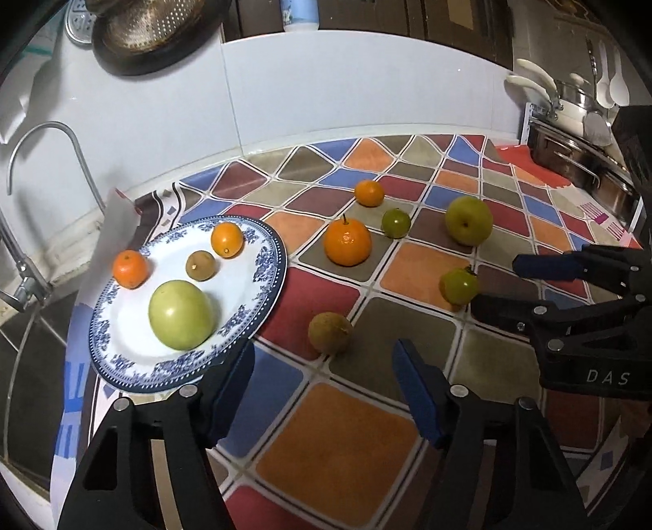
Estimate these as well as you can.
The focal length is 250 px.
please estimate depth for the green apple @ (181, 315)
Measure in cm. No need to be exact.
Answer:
Estimated at 14 cm.
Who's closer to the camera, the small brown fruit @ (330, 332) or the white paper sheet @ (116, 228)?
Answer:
The small brown fruit is the nearer one.
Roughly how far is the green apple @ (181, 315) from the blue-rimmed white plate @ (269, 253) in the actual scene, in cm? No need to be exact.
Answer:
It's about 10 cm.
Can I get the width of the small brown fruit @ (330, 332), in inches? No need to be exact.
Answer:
My estimate is 1 in.
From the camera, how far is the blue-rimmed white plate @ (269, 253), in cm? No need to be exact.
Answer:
The depth is 22 cm.
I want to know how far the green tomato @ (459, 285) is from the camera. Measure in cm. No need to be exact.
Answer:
That's 16 cm.
